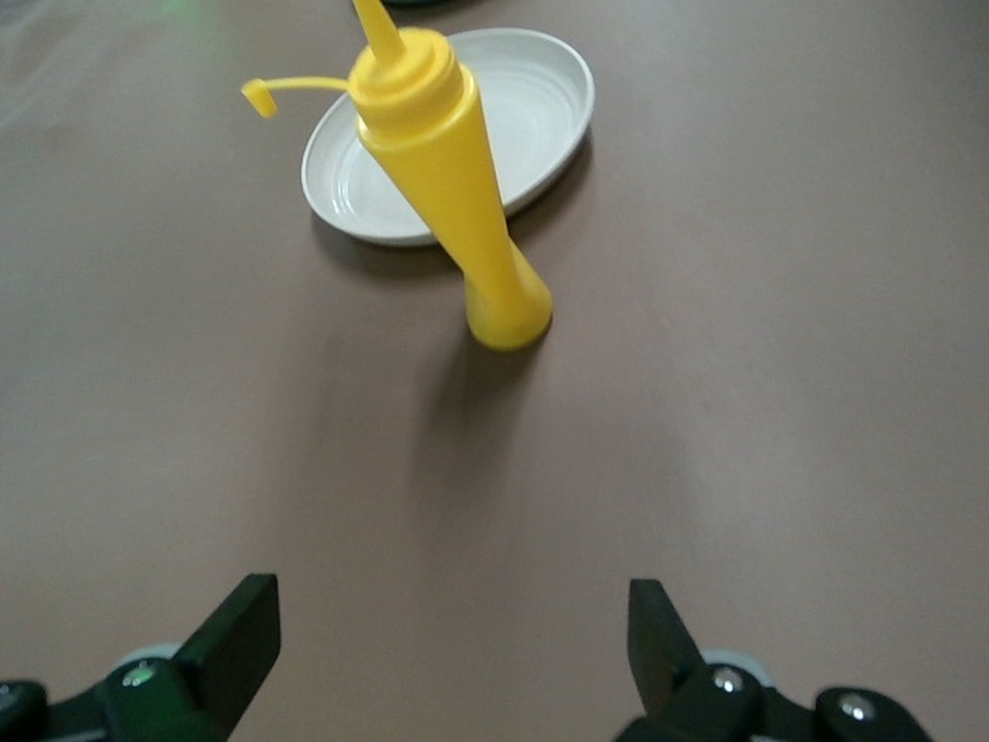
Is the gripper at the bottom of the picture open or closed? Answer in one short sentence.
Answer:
The gripper is open.
Which way should the end effector shift to line up with the beige plate at 524,107, left or right?
Answer:
right
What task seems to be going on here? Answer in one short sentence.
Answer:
A gripper appears to be approaching a yellow squeeze bottle to pick it up.
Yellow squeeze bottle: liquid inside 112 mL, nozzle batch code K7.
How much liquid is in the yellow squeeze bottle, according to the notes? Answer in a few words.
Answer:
112 mL
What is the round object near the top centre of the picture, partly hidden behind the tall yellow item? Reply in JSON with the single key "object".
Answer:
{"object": "white plate"}
With a tolerance of 50 mm, is the gripper pointed at the yellow squeeze bottle at 458,200? (yes/no)
Answer:
no
How far forward must the end effector still travel before its fingertips come level with the yellow squeeze bottle at 458,200?
Answer:
65 mm
